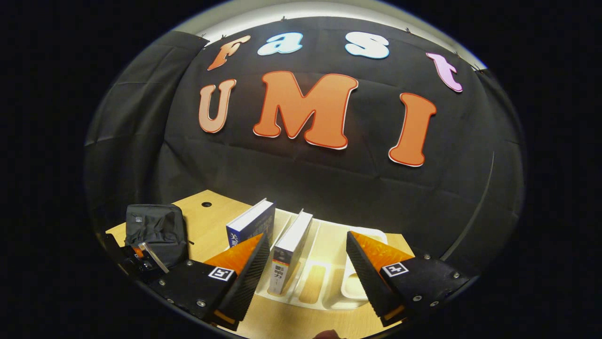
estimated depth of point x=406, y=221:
50.8 centimetres
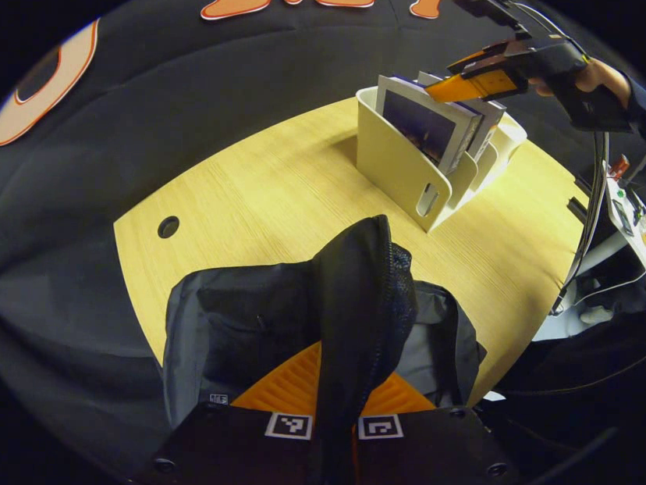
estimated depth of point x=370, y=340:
9.5 centimetres
